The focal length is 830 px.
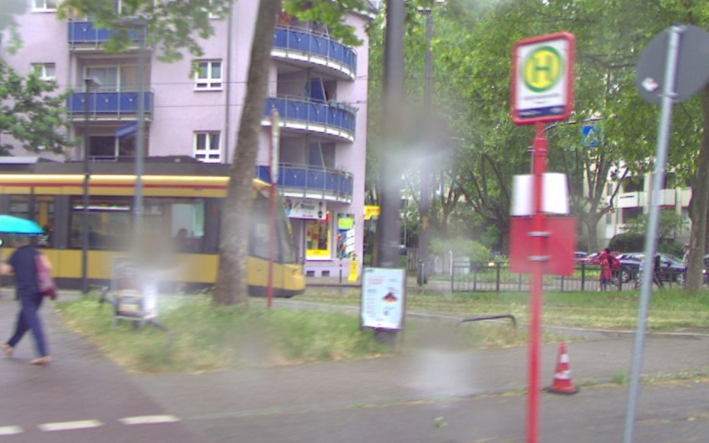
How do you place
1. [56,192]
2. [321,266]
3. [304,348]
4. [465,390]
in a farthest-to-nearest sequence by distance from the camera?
[321,266]
[56,192]
[304,348]
[465,390]

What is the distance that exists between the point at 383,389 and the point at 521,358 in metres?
3.37

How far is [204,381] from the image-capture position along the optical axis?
28.9ft

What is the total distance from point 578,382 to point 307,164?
26.8m

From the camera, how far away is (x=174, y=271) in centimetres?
1882

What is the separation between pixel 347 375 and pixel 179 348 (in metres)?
2.16

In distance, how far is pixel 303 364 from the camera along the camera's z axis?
10.4 m

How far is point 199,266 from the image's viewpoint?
61.7 ft

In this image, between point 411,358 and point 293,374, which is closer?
point 293,374

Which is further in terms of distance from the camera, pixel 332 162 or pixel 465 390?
pixel 332 162

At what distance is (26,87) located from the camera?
98.0ft

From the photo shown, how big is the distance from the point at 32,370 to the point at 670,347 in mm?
9665

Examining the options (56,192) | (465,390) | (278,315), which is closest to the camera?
(465,390)

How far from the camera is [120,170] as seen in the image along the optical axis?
19103 millimetres

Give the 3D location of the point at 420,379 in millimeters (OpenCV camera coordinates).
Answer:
(733, 1729, 9535)

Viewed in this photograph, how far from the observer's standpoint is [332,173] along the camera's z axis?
35.8 meters

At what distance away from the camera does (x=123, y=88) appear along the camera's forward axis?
3361cm

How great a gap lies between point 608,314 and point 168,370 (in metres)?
12.1

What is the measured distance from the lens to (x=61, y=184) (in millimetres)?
19147

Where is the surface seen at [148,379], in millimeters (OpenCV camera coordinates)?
(-2305, 1702, 8971)

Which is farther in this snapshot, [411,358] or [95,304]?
[95,304]

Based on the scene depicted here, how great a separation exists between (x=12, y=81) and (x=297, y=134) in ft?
40.5

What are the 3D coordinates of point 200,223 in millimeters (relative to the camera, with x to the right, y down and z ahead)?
(-3578, 29, 18858)
